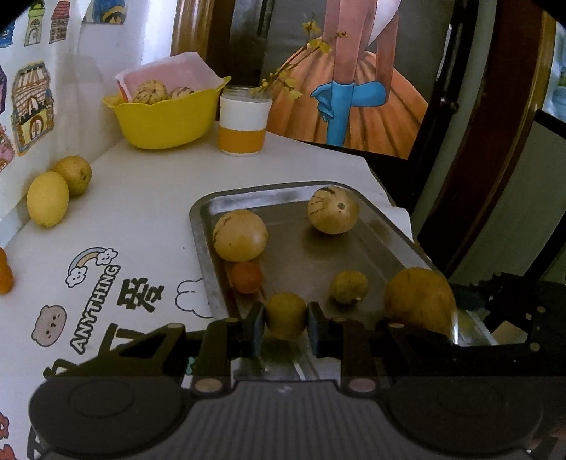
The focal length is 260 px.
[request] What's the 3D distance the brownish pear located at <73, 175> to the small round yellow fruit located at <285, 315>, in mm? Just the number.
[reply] 293
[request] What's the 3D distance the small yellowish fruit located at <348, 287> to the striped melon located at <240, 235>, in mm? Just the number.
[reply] 95
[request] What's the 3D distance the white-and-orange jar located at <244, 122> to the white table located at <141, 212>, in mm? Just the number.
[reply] 212
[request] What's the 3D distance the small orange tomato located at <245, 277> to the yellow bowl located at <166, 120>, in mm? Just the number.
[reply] 279
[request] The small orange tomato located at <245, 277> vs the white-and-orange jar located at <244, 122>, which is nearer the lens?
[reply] small orange tomato
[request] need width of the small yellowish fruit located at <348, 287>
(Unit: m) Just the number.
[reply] 0.029
